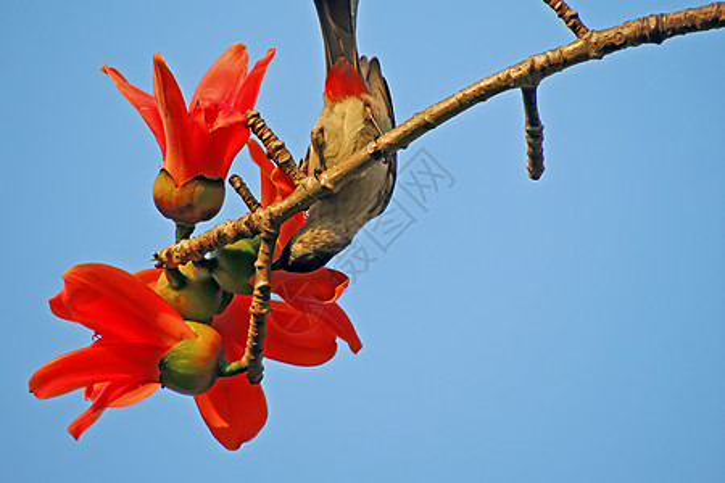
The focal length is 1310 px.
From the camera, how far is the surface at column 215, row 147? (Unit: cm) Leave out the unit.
72.2
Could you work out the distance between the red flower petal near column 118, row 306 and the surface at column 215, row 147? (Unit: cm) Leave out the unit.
10.7
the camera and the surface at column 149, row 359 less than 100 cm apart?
yes
